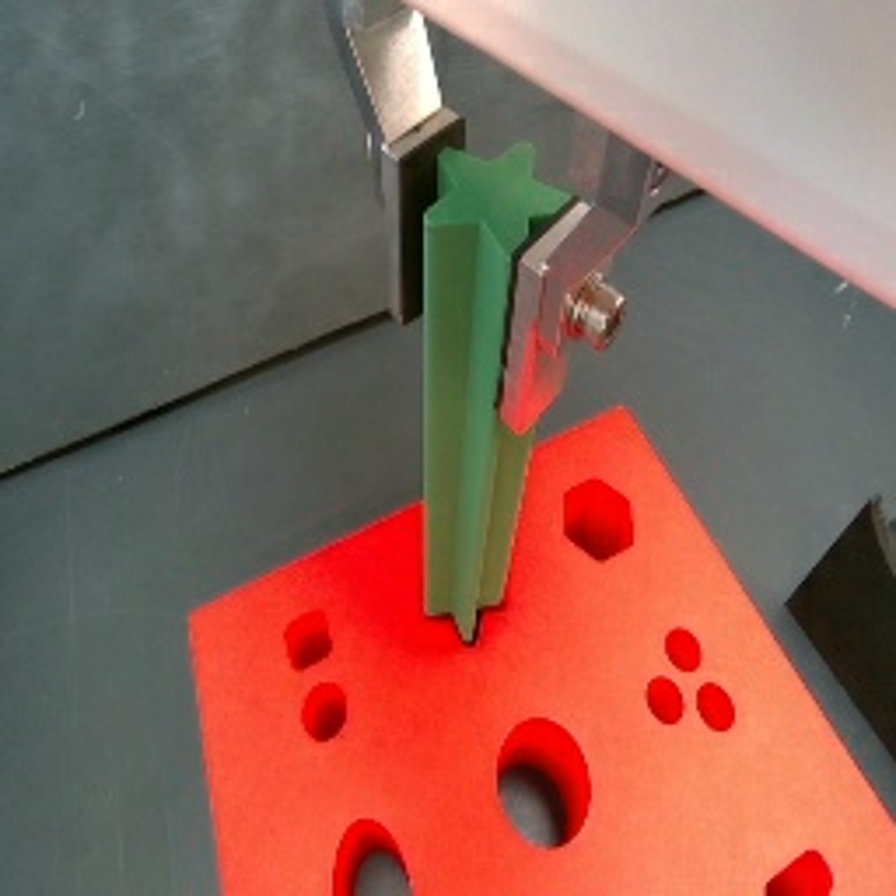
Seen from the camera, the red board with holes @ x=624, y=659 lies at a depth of 22.7 centimetres.
